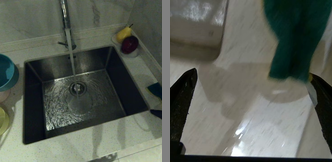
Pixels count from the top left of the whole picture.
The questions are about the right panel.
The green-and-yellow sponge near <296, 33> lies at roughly 12.9 cm from the camera.
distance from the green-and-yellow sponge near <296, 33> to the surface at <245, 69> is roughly 5.7 cm
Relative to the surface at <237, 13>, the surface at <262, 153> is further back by 3.5 cm.
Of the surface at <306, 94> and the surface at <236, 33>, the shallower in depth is the surface at <236, 33>.
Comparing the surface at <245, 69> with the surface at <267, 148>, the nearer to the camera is the surface at <245, 69>.
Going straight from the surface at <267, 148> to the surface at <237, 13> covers 15.0 cm.
